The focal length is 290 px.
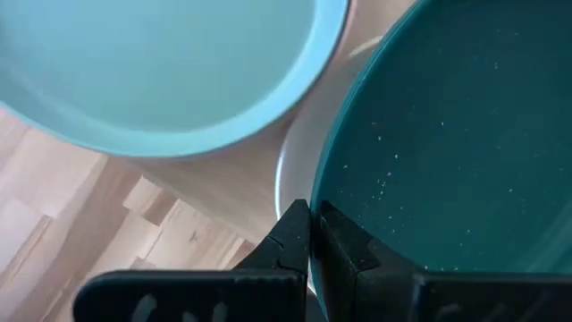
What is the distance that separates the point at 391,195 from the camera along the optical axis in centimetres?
12.0

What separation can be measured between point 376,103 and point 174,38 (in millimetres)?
113

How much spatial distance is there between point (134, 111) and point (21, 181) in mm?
233

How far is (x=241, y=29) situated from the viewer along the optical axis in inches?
6.20

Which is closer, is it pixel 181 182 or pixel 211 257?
pixel 181 182

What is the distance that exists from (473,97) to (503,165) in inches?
1.63

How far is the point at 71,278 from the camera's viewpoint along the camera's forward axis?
302 mm

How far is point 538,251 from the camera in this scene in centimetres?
15.6

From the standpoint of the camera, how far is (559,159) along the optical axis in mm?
140

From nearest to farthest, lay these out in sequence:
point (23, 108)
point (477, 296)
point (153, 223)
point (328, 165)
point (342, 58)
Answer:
point (477, 296)
point (328, 165)
point (23, 108)
point (342, 58)
point (153, 223)

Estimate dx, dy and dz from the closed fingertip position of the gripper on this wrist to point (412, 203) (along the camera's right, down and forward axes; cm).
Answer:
(4.4, -0.2, 1.6)

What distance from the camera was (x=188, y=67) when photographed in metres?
0.15

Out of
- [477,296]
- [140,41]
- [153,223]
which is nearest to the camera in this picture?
[477,296]

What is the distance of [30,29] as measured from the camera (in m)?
0.14

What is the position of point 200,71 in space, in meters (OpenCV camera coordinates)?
(-0.047, -0.049, 0.155)

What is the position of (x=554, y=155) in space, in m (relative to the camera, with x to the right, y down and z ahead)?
(0.129, -0.004, 0.138)

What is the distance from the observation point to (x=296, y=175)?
0.589ft

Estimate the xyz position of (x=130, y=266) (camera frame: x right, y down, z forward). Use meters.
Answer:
(-0.171, 0.113, 0.313)

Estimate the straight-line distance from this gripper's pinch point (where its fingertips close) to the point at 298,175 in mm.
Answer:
71

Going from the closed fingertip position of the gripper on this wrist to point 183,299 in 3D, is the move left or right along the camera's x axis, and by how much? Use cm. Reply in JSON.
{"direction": "left", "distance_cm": 2.2}

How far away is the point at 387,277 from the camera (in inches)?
1.93

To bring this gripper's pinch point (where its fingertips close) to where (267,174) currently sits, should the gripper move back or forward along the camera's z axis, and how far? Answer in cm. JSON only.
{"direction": "forward", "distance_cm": 6.6}

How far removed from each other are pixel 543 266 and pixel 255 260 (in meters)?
0.18

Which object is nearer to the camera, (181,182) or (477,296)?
(477,296)

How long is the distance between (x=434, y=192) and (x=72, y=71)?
18.0 centimetres

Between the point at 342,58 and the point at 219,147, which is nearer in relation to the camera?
the point at 219,147

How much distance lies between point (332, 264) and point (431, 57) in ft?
0.26
